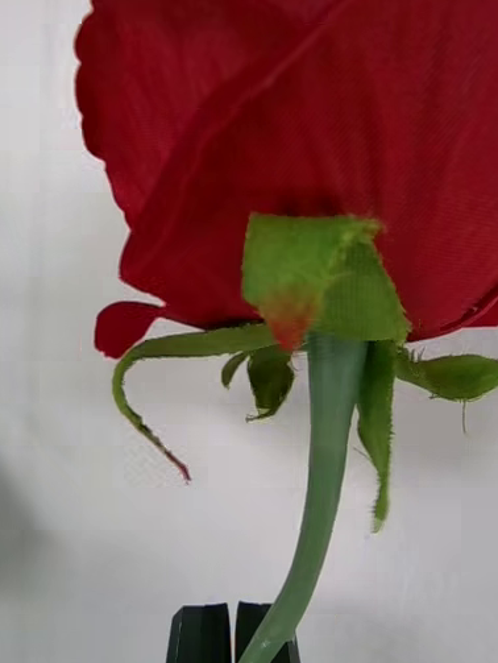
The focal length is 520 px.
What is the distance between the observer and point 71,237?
176 mm

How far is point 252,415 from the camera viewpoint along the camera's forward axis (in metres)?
0.16

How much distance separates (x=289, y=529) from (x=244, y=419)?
0.04 metres

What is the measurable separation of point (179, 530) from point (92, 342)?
70 mm

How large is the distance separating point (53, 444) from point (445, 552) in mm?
134

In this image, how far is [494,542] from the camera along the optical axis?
15.3 centimetres

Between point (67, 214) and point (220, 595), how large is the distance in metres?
0.14

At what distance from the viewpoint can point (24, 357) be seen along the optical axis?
18.0 centimetres

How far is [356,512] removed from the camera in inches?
6.29

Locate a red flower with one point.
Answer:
(336, 110)

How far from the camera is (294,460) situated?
0.16 meters

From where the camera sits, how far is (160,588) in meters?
0.17

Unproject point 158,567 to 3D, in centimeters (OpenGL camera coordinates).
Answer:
(-3.1, -8.1, -17.1)

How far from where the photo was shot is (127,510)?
6.82 inches

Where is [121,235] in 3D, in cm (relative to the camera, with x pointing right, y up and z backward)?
(-4.2, 3.2, -17.2)
